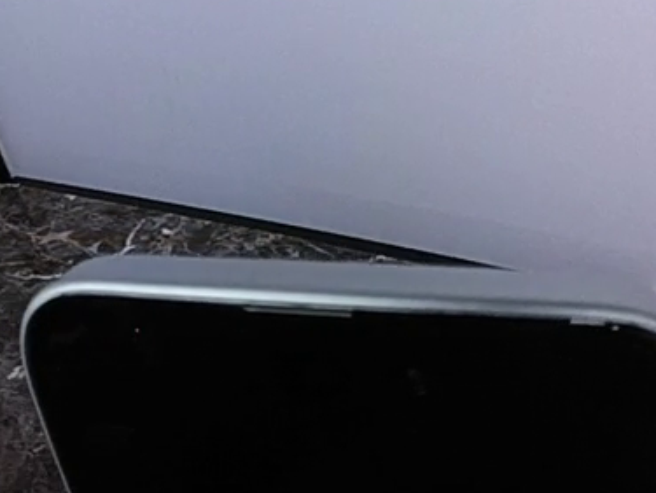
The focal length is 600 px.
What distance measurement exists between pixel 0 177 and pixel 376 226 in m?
0.55

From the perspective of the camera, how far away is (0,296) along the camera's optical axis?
0.56 m

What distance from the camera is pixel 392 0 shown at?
1.407 ft

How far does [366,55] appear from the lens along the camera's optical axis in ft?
1.53

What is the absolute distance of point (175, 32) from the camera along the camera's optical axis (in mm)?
520

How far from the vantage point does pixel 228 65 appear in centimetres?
52.1

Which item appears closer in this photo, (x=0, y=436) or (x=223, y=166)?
(x=0, y=436)

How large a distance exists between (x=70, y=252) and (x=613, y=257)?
0.53 metres

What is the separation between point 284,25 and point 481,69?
16.5 centimetres

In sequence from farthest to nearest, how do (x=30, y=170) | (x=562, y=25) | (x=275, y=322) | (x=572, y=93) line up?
(x=30, y=170), (x=572, y=93), (x=562, y=25), (x=275, y=322)

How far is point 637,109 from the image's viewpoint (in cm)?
40.0

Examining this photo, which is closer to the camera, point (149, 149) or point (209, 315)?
point (209, 315)

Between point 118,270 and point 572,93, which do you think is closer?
point 118,270

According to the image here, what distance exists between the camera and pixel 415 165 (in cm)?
51.3

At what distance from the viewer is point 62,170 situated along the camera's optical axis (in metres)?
0.71

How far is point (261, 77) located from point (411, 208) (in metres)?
0.18

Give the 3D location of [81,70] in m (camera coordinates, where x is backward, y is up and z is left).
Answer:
(-0.593, 0.191, 0.266)

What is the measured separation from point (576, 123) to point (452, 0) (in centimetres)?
13.3

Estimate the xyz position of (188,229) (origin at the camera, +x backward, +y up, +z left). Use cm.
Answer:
(-60.3, 1.8, 14.3)

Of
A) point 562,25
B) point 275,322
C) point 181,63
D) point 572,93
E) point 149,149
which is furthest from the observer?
point 149,149

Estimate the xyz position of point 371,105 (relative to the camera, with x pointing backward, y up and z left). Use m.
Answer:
(-0.493, 0.118, -0.036)

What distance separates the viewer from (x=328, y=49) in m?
0.48

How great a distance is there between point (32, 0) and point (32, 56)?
0.237 ft
